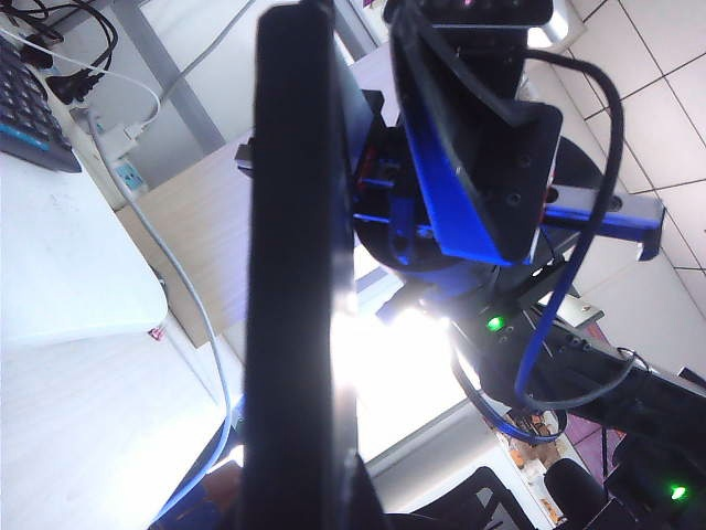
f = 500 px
Q: what's the real distance the point at (x=115, y=470) to the point at (x=674, y=334)
Round it.
A: Roughly 138 inches
Q: Ranking the point at (x=674, y=334) and the point at (x=462, y=277) by distance from the camera, which comes out farther?
A: The point at (x=674, y=334)
Q: what depth is the point at (x=506, y=456) at
Round it.
A: Roughly 113 inches
Q: Distance from camera: which is greater, the point at (x=210, y=28) or the point at (x=516, y=186)?
A: The point at (x=210, y=28)
Q: what depth is the point at (x=115, y=470) at
Round it.
A: Roughly 15 inches
